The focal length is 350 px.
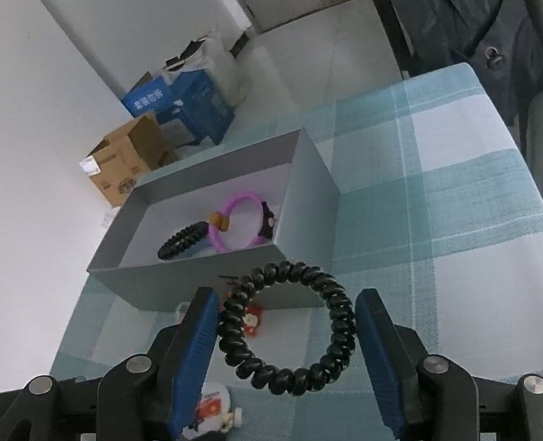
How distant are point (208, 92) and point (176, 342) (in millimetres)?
1424

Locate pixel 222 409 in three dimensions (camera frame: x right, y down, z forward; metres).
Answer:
(-0.030, 0.111, 0.182)

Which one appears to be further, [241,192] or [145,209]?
[145,209]

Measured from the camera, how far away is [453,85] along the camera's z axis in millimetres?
265

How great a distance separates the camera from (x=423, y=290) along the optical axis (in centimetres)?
17.2

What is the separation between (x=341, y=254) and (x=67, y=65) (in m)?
1.315

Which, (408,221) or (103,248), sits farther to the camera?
(103,248)

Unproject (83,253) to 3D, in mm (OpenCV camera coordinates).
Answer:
(-647, 118, 1071)

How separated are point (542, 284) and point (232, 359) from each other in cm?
14.9

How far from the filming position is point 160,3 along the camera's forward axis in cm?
157.2

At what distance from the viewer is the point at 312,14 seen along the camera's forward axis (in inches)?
82.92

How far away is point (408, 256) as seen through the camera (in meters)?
0.191

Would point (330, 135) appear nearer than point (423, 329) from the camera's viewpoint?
No

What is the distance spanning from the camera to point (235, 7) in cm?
219.0

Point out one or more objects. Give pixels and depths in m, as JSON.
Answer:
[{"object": "badge", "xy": [211, 408], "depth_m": 0.184}, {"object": "coil", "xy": [288, 328], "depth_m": 0.203}]

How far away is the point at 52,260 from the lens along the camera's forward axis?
0.966 meters

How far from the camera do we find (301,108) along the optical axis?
1271mm

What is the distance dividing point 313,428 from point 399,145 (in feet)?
0.688
